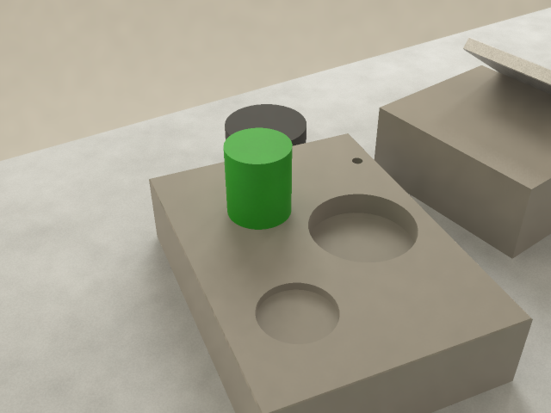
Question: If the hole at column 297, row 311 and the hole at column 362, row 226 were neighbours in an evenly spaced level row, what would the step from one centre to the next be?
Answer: about 64 millimetres

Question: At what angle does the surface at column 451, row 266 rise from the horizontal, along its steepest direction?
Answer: about 0 degrees

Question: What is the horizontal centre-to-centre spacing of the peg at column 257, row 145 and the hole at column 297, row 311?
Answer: about 71 millimetres

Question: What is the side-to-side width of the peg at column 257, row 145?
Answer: about 31 millimetres

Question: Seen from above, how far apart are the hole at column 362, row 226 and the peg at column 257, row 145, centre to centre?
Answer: about 51 millimetres

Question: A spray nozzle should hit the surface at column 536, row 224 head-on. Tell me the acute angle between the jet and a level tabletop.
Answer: about 0 degrees

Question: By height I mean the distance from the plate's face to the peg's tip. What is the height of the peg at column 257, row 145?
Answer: about 37 millimetres

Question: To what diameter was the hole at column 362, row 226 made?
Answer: about 52 millimetres

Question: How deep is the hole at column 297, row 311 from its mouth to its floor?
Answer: about 4 millimetres

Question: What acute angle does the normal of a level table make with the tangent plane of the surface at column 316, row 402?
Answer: about 1 degree

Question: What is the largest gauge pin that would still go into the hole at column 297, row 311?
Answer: about 34 millimetres

